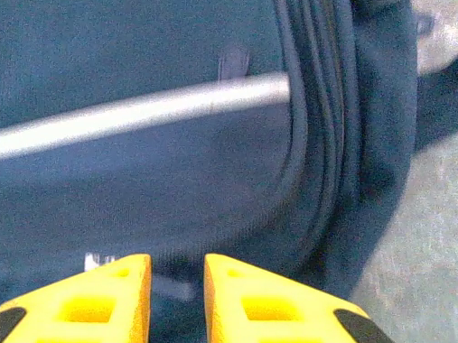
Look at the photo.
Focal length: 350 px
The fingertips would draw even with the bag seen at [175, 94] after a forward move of 0.09 m.
